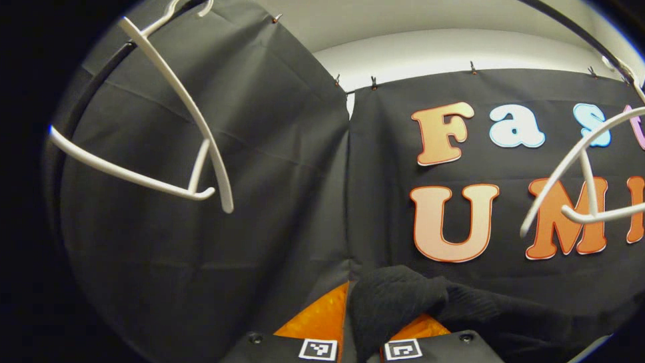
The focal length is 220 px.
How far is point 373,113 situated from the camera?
1.04 meters

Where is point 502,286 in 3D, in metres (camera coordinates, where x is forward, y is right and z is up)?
(0.397, 0.530, -0.373)

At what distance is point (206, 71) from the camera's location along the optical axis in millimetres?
458

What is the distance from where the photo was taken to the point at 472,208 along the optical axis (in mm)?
594

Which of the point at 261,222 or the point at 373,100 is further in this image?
the point at 373,100

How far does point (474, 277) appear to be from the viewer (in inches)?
18.98

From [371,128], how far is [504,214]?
0.75 metres

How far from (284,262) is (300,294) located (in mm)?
148

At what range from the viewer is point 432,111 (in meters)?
0.82

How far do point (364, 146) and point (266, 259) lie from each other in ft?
2.32

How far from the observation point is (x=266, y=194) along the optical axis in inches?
25.49

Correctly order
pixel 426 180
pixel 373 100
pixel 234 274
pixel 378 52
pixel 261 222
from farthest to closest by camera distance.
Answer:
pixel 378 52
pixel 373 100
pixel 426 180
pixel 261 222
pixel 234 274

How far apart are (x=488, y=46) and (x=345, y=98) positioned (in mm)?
1187

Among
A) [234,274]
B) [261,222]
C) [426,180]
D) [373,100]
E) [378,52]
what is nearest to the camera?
[234,274]

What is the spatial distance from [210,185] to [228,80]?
34.3 centimetres

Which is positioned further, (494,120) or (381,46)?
(381,46)

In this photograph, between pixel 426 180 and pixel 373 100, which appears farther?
pixel 373 100

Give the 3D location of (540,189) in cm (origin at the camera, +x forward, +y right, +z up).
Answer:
(42.7, 71.1, -2.7)

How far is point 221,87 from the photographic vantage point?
1.667 ft

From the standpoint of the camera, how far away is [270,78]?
26.09 inches

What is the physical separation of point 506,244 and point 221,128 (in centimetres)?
93.3

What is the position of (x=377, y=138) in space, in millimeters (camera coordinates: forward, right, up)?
(977, 258, 234)

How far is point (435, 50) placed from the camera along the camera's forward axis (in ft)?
3.66
